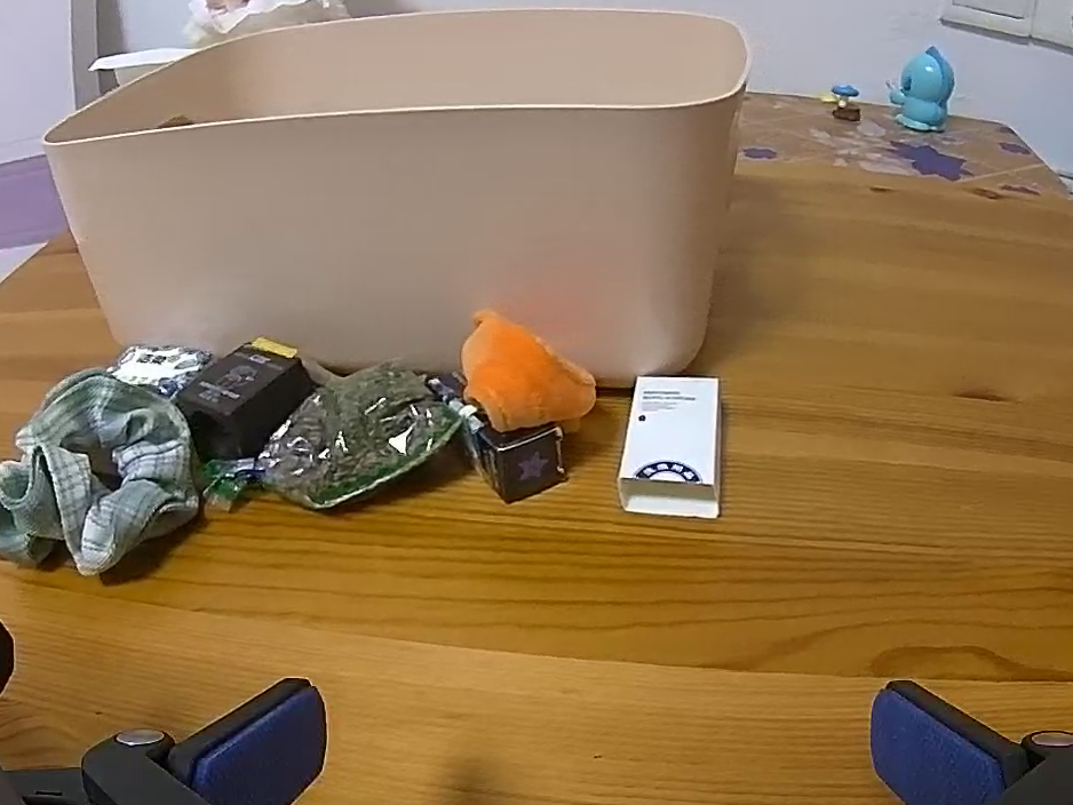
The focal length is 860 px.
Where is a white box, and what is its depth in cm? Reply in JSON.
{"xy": [670, 445], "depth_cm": 29.1}
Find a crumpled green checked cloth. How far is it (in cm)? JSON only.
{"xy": [88, 476], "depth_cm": 25.2}
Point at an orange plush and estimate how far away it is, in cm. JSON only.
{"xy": [525, 373], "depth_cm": 26.9}
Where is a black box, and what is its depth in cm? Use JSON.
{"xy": [237, 398], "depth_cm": 28.7}
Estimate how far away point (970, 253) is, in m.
0.456
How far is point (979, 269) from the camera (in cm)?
43.9
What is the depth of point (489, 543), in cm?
27.8
